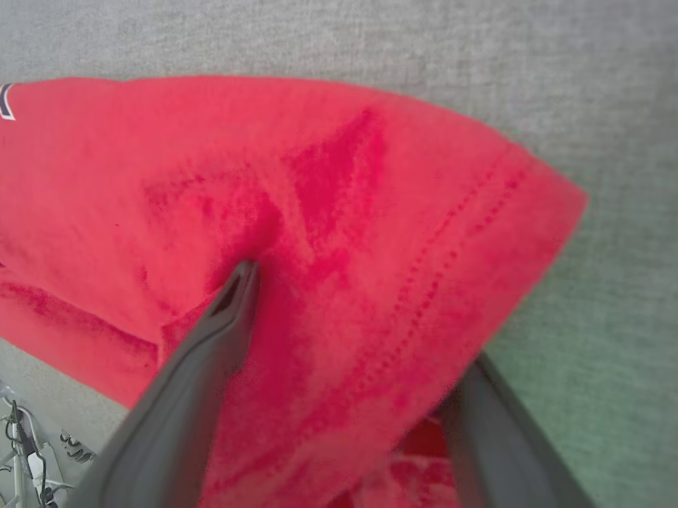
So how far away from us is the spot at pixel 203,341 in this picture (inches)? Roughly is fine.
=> It's roughly 3 inches from the lens.
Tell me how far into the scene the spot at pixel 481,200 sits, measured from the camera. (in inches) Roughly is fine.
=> Somewhere near 3 inches.
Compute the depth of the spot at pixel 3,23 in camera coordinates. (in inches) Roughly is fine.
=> About 6 inches.
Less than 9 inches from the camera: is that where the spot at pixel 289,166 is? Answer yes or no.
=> yes
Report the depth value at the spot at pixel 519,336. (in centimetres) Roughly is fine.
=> Around 8 centimetres.
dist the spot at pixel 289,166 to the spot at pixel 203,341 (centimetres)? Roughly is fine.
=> 5 centimetres or so.
